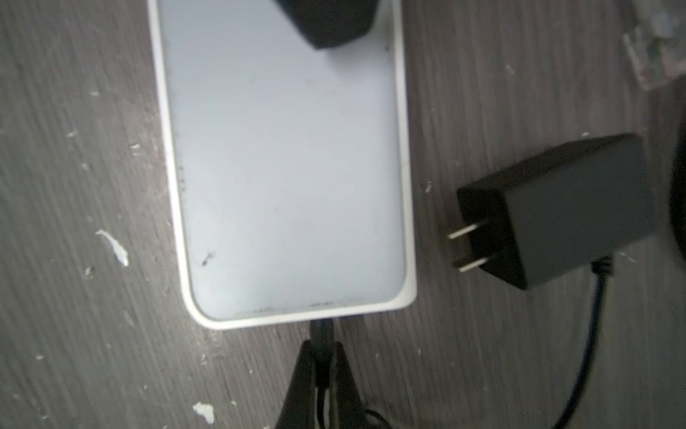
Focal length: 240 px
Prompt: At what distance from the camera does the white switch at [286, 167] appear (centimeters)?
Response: 7.7cm.

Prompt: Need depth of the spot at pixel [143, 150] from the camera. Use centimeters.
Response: 9.2cm.

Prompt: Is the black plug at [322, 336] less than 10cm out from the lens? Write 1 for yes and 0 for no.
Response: 1

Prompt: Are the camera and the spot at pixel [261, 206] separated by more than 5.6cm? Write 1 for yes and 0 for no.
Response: 1

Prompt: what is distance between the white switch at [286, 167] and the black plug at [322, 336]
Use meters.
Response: 0.054m.

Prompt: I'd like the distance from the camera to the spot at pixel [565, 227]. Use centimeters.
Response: 7.8cm.

